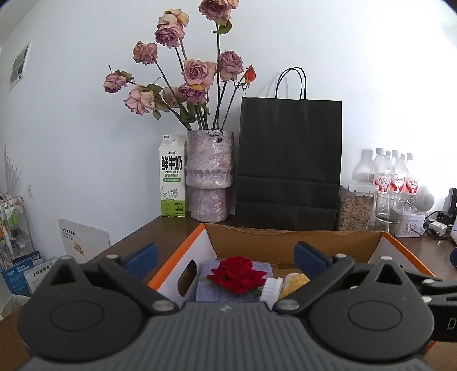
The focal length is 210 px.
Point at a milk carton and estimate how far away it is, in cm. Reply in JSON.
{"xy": [172, 149], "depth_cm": 57.4}
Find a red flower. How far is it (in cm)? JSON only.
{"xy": [235, 274], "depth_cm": 21.2}
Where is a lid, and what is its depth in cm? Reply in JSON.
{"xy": [354, 186], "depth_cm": 45.4}
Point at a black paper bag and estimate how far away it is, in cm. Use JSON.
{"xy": [289, 152], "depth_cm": 49.3}
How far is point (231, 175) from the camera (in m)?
0.56
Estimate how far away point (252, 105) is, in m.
0.50
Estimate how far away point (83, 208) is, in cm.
83.9
